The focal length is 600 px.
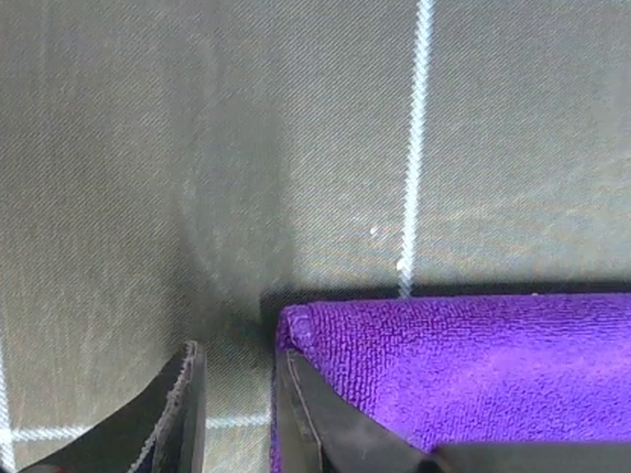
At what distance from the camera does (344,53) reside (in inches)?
5.67

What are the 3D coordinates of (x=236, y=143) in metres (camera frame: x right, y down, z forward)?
(-0.019, -0.022, 0.142)

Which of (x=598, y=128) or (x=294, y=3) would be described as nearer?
(x=294, y=3)

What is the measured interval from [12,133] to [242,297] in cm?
6.6

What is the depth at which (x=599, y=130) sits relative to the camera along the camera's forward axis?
6.43 inches

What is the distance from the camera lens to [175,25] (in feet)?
0.440

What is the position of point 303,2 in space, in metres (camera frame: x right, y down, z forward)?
(-0.003, -0.053, 0.140)

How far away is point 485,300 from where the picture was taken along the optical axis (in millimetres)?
156

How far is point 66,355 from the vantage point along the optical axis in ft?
0.465

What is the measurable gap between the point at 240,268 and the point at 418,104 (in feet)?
0.193

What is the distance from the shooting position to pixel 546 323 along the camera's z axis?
6.12 inches

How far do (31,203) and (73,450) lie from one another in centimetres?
7.4

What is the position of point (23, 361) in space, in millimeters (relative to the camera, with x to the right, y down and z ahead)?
(-72, 31, 139)

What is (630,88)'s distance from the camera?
16.3cm

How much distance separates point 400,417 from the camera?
0.153 metres

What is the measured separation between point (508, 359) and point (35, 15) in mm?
138

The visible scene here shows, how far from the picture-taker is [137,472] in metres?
0.069

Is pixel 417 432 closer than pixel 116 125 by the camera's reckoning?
No

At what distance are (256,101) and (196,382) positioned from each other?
6.6 centimetres
